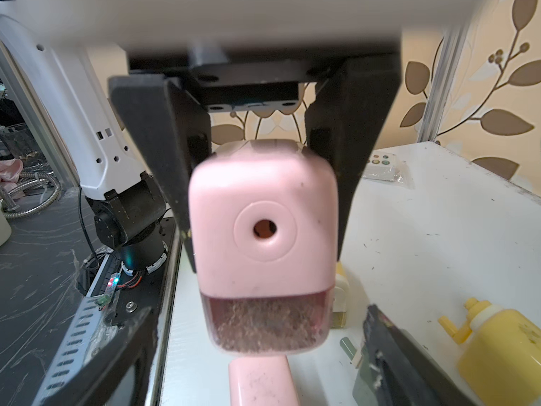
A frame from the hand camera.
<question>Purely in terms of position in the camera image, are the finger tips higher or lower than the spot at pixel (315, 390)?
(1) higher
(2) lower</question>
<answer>(1) higher</answer>
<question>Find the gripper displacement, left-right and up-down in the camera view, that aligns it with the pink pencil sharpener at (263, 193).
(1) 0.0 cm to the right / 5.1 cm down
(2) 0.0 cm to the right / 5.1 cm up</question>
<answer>(2) 0.0 cm to the right / 5.1 cm up</answer>
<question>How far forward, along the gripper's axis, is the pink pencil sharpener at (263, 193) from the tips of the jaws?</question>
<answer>0.7 cm</answer>
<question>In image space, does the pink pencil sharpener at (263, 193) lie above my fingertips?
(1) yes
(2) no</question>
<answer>(1) yes</answer>
